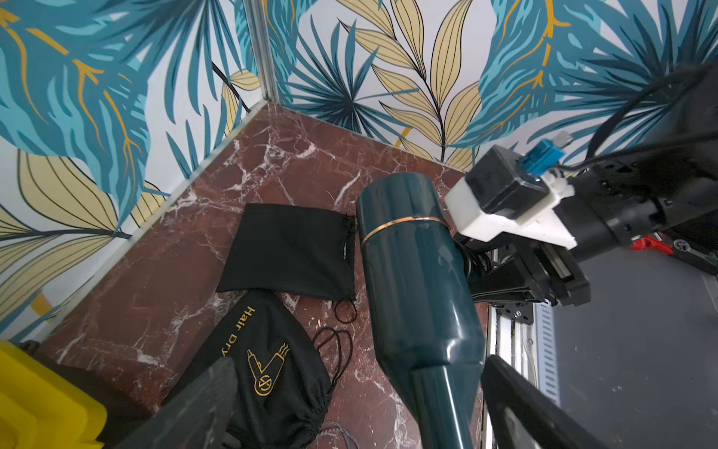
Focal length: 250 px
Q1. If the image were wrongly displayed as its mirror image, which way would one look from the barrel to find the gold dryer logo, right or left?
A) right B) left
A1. A

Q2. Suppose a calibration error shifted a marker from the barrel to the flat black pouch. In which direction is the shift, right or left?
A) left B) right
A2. A

